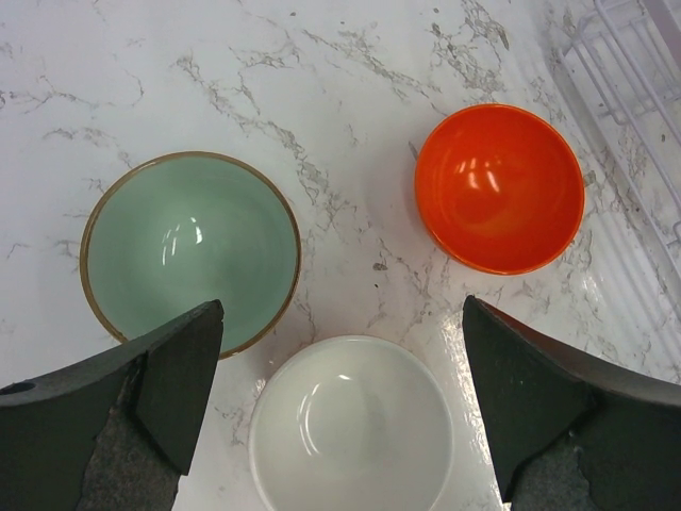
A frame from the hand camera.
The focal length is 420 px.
Q: Reading the photo left to right like a line of English text, do you come to the dish rack located at x=620, y=59 after or before the photo's centre?
A: After.
Q: Which way should the dish rack located at x=620, y=59 be pushed to move it toward the nearest side edge of the photo, right or left?
A: Right.
